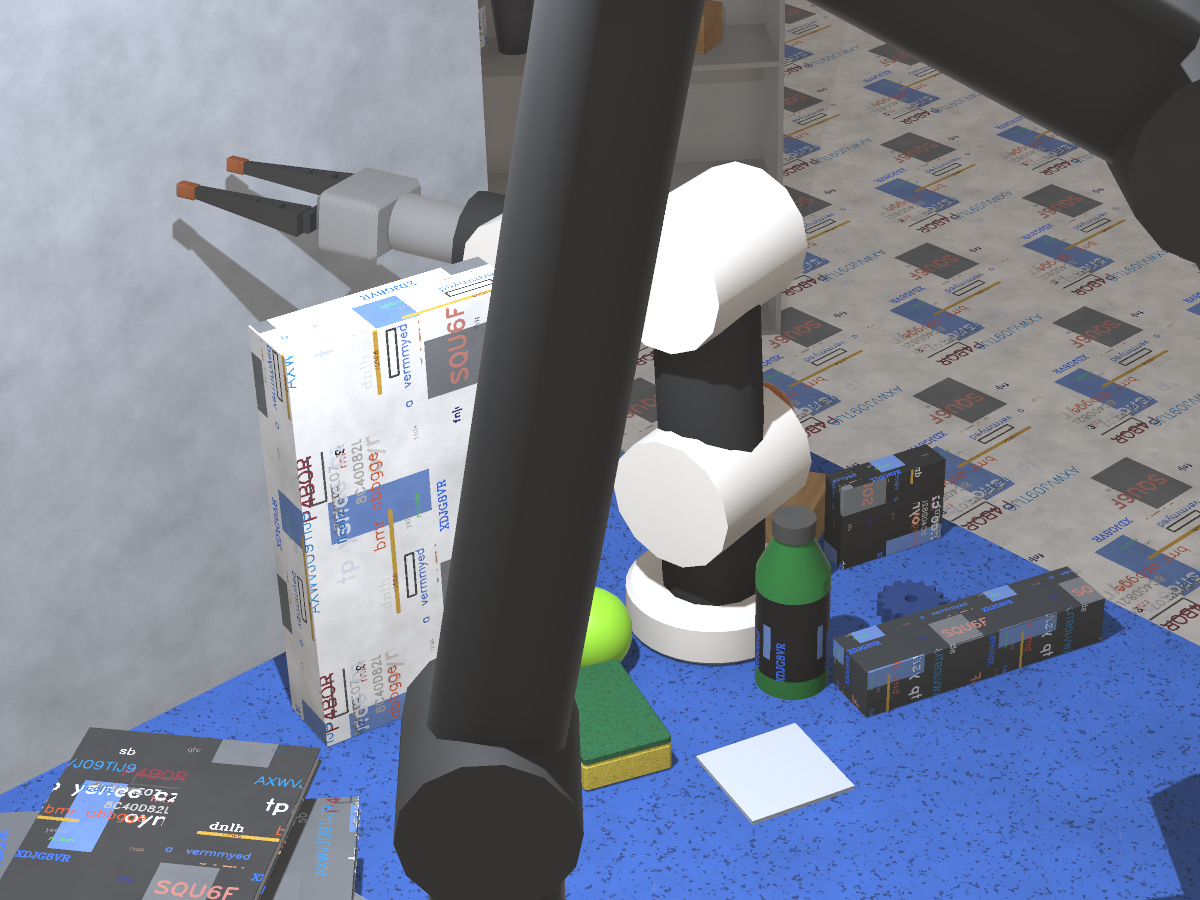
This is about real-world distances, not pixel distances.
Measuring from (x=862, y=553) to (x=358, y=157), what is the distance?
1.923 feet

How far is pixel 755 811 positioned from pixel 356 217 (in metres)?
0.560

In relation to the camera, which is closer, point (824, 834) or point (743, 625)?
point (824, 834)

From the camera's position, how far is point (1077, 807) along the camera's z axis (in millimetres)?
1555

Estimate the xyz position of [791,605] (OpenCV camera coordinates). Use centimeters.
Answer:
(13.1, 10.6, 162.2)

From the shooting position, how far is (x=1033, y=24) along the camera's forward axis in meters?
1.051

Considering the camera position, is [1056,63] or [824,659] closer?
[1056,63]

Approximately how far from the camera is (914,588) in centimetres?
175.5

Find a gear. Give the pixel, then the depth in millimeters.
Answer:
(906,599), 1749 millimeters

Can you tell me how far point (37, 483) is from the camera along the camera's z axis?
195.6 centimetres

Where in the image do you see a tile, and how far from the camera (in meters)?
[774, 773], 1.589 meters

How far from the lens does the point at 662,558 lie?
66.21 inches

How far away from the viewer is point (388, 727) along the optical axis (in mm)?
1648

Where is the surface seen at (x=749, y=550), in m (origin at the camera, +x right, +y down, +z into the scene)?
(0.106, 0.071, 1.691)

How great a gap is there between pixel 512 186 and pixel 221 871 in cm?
49.6

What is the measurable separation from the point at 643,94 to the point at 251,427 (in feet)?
3.585

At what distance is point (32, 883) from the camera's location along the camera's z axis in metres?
1.380

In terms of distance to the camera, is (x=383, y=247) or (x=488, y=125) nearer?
(x=383, y=247)

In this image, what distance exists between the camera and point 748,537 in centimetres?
168.5
